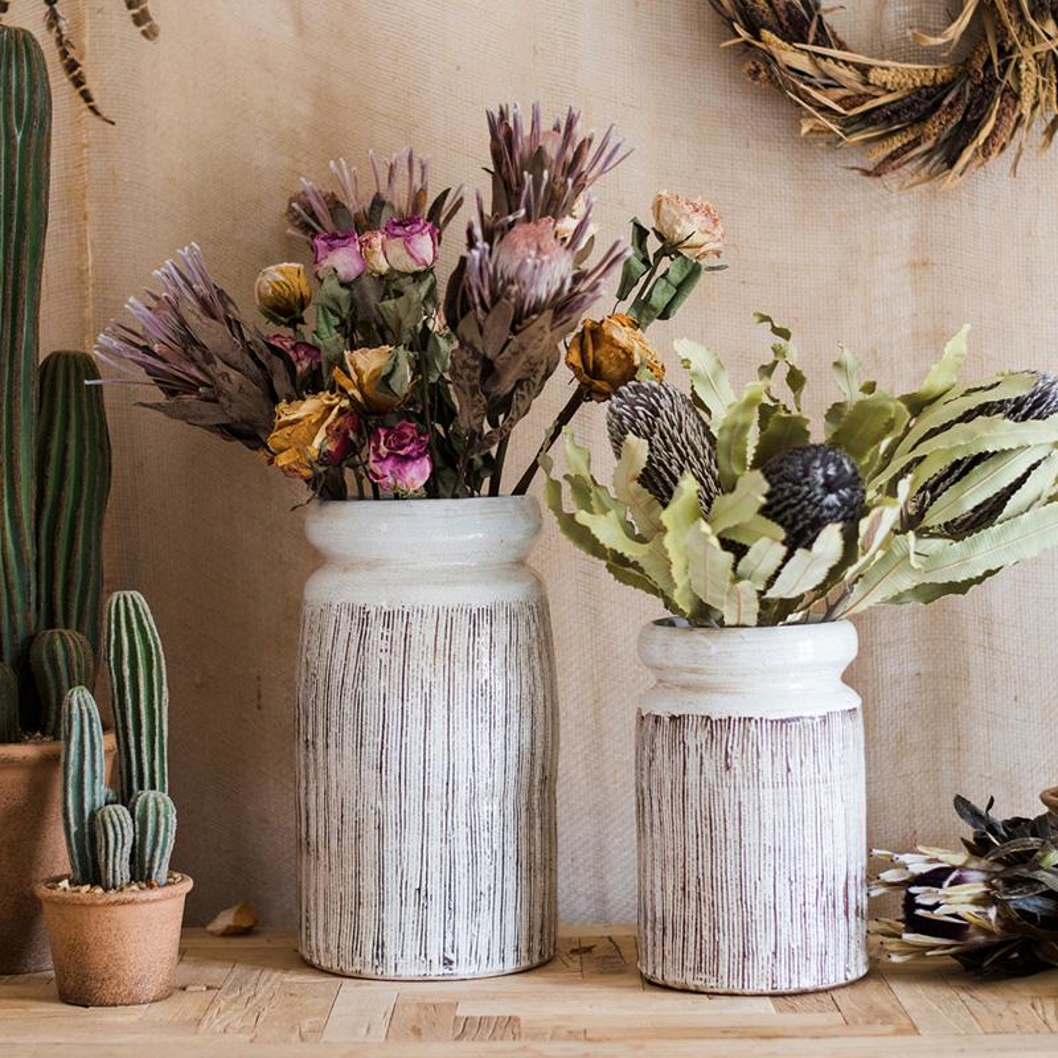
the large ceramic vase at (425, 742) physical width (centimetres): 15.3
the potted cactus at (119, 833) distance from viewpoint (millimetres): 1290
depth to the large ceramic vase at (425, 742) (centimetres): 133.4
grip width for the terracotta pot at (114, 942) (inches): 2.8
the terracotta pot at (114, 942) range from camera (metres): 1.289
